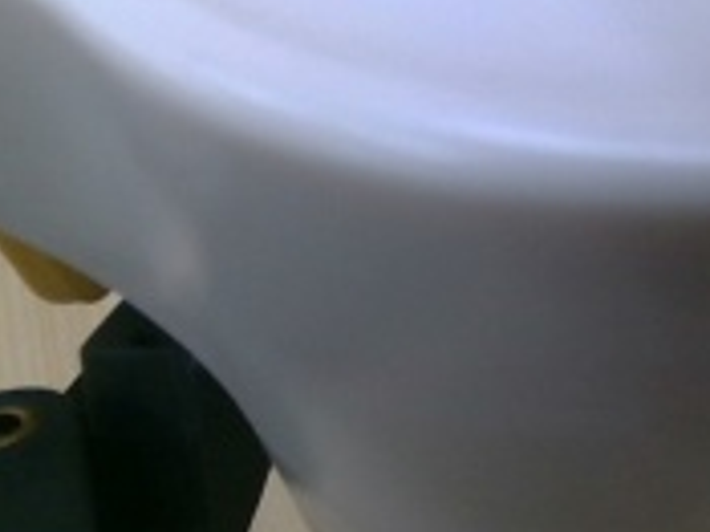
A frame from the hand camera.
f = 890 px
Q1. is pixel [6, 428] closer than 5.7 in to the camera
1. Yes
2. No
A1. 1. Yes

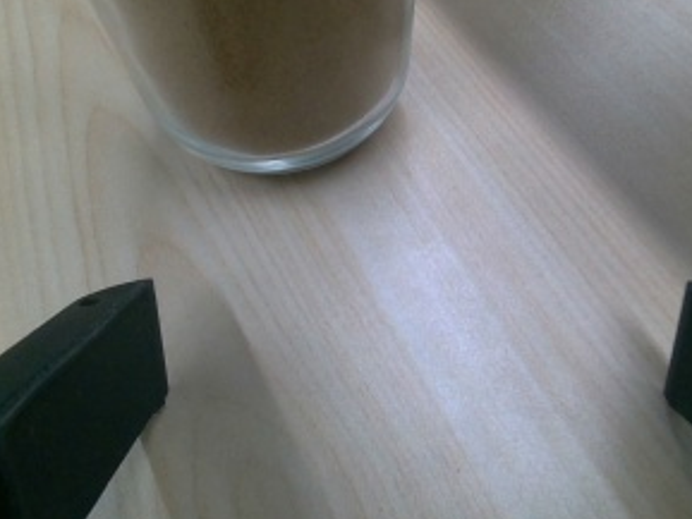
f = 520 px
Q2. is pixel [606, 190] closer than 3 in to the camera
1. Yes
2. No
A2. 2. No

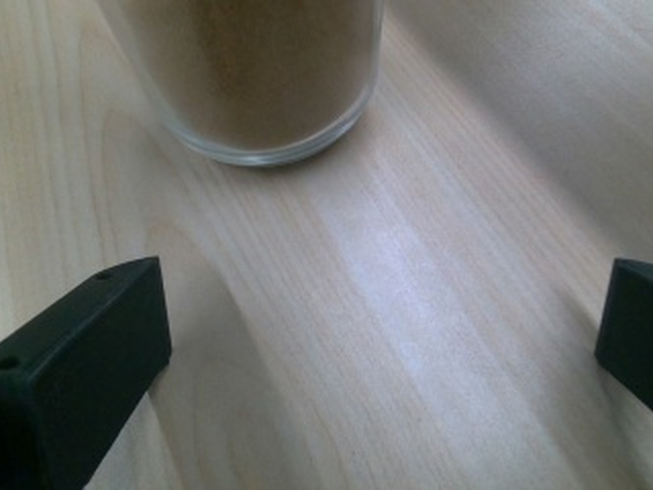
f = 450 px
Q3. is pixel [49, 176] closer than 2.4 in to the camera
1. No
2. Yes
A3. 1. No

